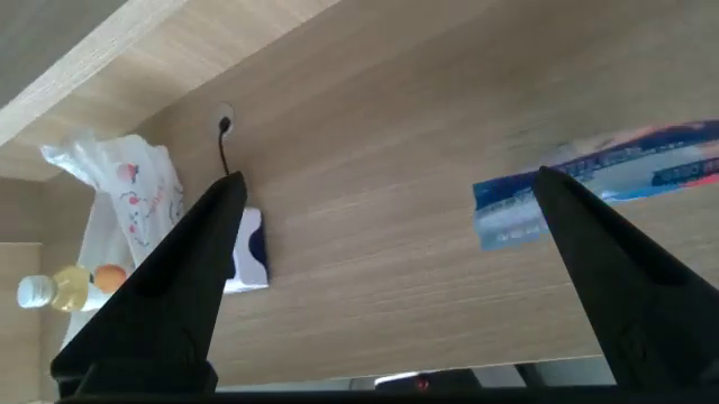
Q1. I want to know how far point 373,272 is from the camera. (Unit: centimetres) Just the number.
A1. 43.4

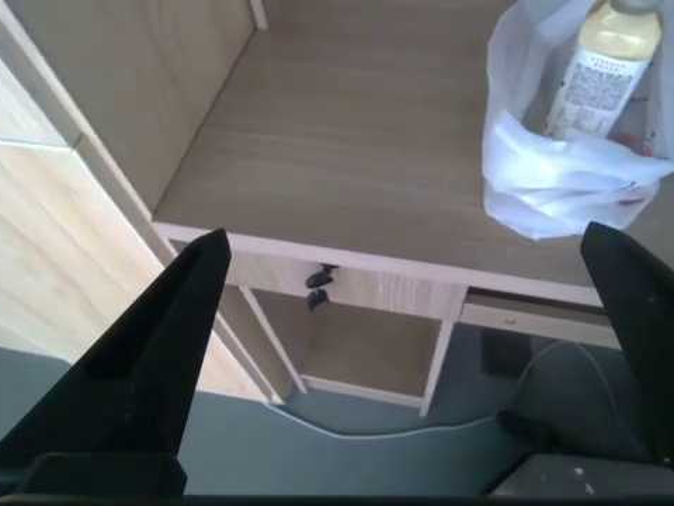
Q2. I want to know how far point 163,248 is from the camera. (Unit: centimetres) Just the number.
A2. 47.1

